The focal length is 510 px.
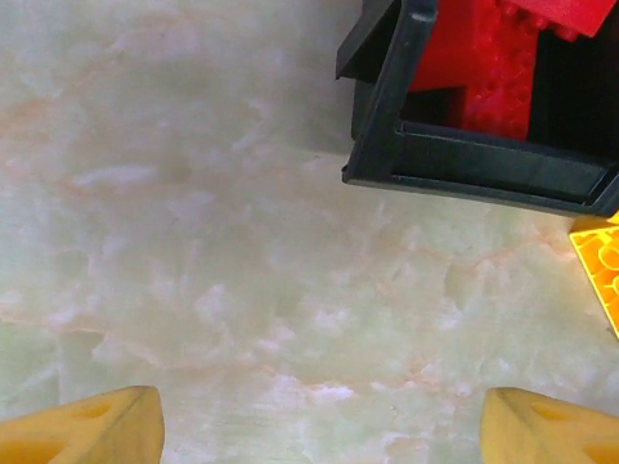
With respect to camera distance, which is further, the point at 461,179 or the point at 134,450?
the point at 461,179

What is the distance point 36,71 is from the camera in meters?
0.193

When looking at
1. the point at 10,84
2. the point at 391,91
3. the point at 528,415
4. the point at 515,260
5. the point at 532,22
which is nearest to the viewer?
the point at 528,415

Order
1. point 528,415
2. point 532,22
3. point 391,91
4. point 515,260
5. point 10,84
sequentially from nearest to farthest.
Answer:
point 528,415
point 391,91
point 10,84
point 532,22
point 515,260

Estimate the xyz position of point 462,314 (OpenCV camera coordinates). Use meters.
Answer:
(0.070, 0.038, 0.232)

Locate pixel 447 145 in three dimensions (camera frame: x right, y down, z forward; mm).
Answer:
(49, -31, 180)

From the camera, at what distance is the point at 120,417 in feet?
0.254

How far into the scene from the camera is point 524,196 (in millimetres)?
200

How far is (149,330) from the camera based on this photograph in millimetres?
196

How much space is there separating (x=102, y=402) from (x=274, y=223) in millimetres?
134

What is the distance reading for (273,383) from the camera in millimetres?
206

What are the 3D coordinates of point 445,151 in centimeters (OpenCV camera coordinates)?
(5.0, -2.9, 18.2)

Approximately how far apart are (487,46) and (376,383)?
0.145 metres

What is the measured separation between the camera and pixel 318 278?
0.215 metres

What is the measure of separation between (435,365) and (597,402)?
9.2cm

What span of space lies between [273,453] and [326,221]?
3.82 inches

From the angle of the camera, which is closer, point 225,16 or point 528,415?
point 528,415

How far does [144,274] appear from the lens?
19.7 centimetres

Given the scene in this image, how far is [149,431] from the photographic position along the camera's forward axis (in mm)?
89

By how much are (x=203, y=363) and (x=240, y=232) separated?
54mm

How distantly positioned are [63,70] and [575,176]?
0.206 metres

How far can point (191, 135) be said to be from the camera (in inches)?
8.11

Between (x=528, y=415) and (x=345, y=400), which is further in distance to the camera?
(x=345, y=400)
